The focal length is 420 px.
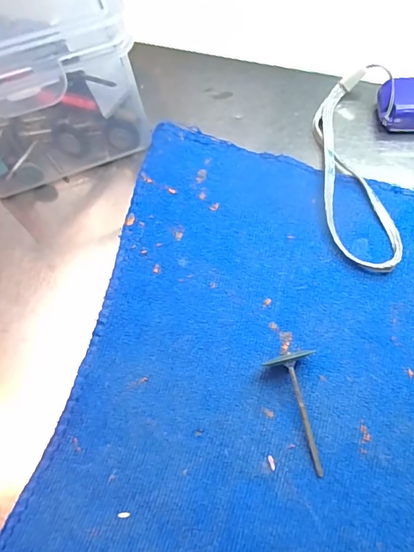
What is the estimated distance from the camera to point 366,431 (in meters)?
0.146

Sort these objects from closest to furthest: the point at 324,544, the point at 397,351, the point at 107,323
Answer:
the point at 324,544 → the point at 397,351 → the point at 107,323

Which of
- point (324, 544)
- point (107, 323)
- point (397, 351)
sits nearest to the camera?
point (324, 544)

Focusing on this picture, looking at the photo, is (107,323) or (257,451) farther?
(107,323)

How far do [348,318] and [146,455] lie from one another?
0.323 ft

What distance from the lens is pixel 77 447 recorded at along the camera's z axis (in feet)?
0.528

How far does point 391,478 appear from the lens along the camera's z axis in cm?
13.9

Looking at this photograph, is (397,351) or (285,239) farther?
(285,239)

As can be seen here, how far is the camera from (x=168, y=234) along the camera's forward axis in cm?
19.6

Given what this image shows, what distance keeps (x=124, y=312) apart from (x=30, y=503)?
0.265 feet

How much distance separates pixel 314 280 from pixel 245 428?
0.228 ft

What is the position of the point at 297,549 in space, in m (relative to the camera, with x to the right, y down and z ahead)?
(0.032, 0.098, 0.134)

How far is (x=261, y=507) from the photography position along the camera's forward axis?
0.466ft

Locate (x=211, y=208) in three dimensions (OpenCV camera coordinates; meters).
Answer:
(0.003, -0.029, 0.199)

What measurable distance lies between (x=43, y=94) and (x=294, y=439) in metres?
0.159

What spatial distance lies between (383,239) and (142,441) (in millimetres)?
132

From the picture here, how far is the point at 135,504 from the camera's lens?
0.491 ft

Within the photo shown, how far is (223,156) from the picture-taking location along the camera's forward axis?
0.211m

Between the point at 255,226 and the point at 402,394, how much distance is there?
0.315ft

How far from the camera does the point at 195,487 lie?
0.149 metres

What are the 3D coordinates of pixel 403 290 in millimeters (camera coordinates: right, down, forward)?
(84, 6, 169)

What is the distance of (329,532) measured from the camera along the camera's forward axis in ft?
0.442
